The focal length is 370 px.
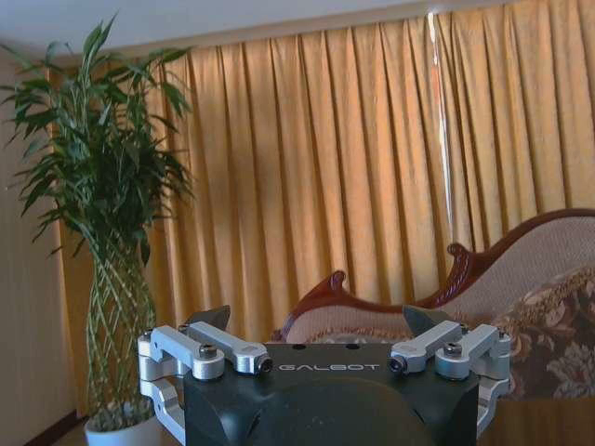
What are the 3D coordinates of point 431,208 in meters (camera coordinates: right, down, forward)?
(0.805, -0.116, 2.214)

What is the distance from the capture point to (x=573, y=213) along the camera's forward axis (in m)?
1.64

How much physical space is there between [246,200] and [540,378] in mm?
1745

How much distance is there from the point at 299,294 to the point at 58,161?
1.46 meters

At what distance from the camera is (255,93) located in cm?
234.5

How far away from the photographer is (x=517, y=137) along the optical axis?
2.23 meters

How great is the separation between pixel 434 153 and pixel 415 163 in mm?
132

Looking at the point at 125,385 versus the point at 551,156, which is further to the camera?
the point at 551,156

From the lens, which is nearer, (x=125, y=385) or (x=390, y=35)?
(x=125, y=385)

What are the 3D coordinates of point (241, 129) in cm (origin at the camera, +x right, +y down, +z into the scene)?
(-36.8, -63.0, 235.1)

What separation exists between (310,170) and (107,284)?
1.30 metres

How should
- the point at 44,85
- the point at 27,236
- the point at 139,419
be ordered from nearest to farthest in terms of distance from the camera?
1. the point at 44,85
2. the point at 139,419
3. the point at 27,236

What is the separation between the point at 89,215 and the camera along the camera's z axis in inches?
63.82

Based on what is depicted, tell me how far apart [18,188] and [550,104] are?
3.22m

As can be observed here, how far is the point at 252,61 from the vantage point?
2.35 m

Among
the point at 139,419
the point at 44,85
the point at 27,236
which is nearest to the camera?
the point at 44,85

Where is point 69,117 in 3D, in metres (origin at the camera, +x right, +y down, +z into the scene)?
(-0.989, -0.476, 1.570)

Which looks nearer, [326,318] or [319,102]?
[326,318]

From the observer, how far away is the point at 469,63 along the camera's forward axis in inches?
88.54

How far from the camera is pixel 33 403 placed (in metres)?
2.10

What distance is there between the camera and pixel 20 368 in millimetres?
2053

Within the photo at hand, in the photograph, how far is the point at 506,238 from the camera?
1.71m

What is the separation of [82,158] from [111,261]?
1.542 ft
